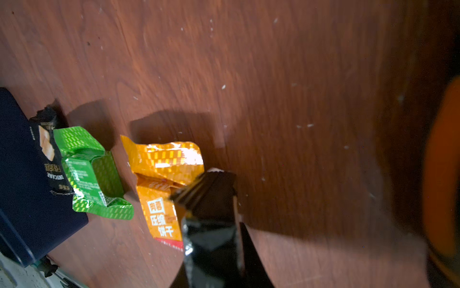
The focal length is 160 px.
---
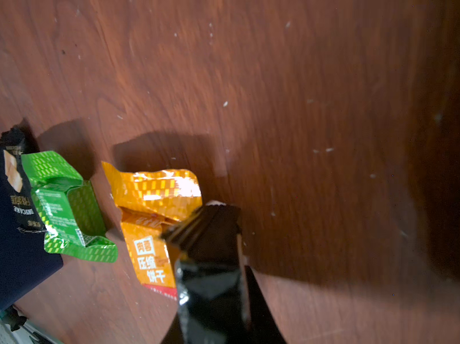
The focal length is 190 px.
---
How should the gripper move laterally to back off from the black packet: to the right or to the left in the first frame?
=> Right.
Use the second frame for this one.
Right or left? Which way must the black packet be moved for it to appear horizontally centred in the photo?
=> Right.
